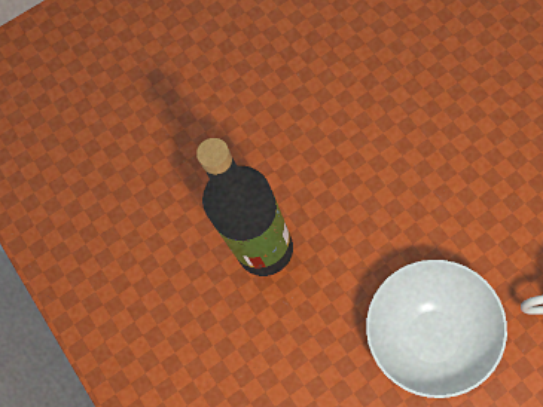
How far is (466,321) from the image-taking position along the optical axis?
2.925ft

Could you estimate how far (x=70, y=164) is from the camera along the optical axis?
106.7 cm

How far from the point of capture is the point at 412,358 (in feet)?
2.914

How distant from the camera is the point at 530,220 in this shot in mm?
933

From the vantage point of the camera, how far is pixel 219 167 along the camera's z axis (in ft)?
2.287

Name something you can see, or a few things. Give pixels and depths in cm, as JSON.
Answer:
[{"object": "bowl", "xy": [436, 329], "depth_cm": 89.8}, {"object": "bottle", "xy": [244, 211], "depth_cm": 77.4}]

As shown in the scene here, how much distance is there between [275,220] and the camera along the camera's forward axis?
2.745 feet

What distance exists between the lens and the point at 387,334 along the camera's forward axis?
891 millimetres

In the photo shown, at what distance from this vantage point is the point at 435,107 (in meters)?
1.013
